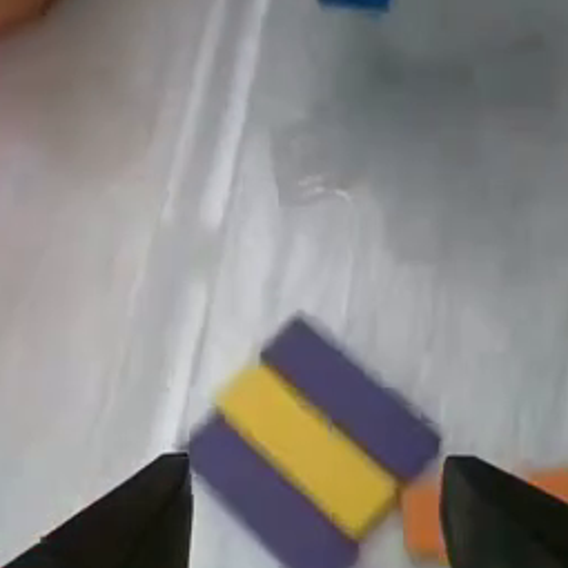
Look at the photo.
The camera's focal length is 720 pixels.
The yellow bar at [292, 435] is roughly 26 mm across.
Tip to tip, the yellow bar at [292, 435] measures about 74 mm.
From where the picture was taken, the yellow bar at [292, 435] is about 275 mm away.
